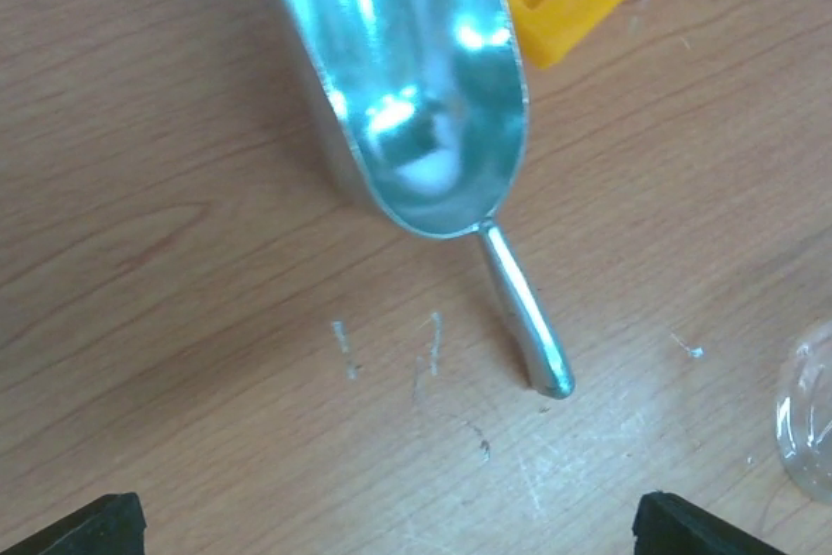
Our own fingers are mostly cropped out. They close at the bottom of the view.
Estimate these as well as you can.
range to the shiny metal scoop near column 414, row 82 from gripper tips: 11.9 cm
